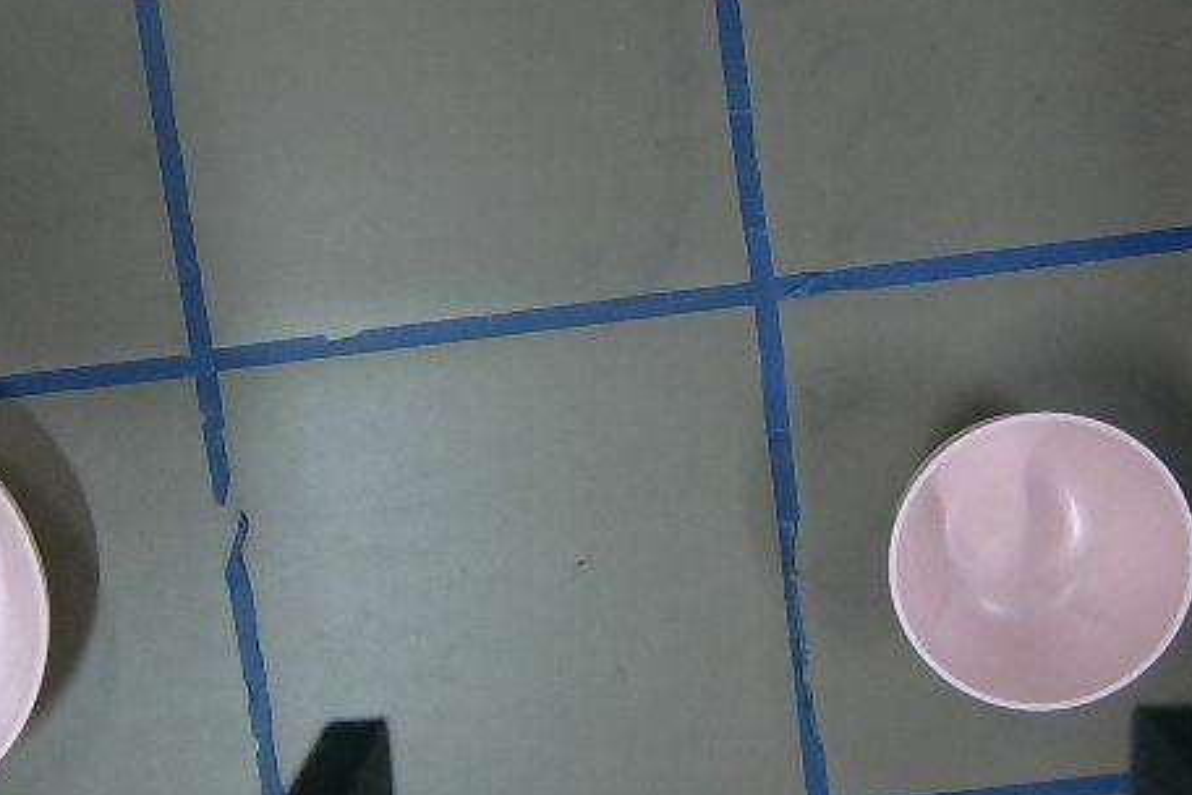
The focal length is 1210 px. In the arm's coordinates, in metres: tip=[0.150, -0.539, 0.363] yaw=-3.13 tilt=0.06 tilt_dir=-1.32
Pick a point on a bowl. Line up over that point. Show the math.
Bowl: at (1044, 547)
Where the gripper would land: (713, 400)
Offset right in the image ~ 0.141 m
Offset up in the image ~ -0.068 m
Image right, in the arm's axes = (cos(yaw), sin(yaw)) = (cos(-3.13), sin(-3.13)) = (-1.000, -0.012)
Image up, in the arm's axes = (-sin(yaw), cos(yaw)) = (0.012, -1.000)
Move = offset right * image right + offset up * image up = 0.141 * (-1.000, -0.012) + (-0.068) * (0.012, -1.000) = (-0.142, 0.066) m
New position = tip + move = (0.150, -0.539) + (-0.142, 0.066) = (0.008, -0.473) m
Distance to move = sqrt((-0.142)**2 + 0.066**2) = 0.157 m
Already lined up (within 0.02 m)? 0.157 >= 0.02, so no
